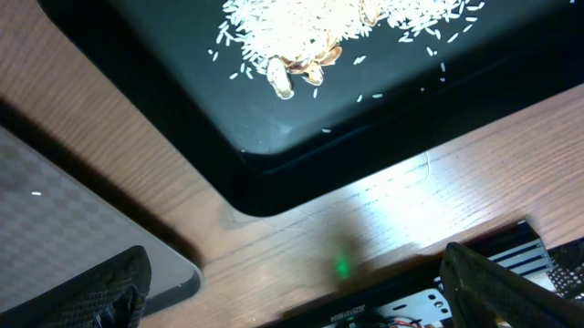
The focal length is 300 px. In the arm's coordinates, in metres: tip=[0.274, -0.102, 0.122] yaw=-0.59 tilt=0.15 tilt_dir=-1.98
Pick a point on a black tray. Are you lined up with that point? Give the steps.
Black tray: at (514, 60)
Where the gripper would land: (285, 108)
Gap right in the image ≈ 0.144 m
Gap up in the image ≈ 0.035 m
Image right, in the arm's axes = (cos(yaw), sin(yaw)) = (cos(-0.59), sin(-0.59)) = (0.831, -0.556)
Image up, in the arm's axes = (-sin(yaw), cos(yaw)) = (0.556, 0.831)
Move = gap right · image right + gap up · image up = 0.144 · (0.831, -0.556) + 0.035 · (0.556, 0.831) = (0.139, -0.051) m
New position = tip + move = (0.274, -0.102) + (0.139, -0.051) = (0.413, -0.153) m
Length of the move = √(0.139² + (-0.051)²) = 0.148 m
Lined up (within 0.02 m)? 0.148 ≥ 0.02, so no
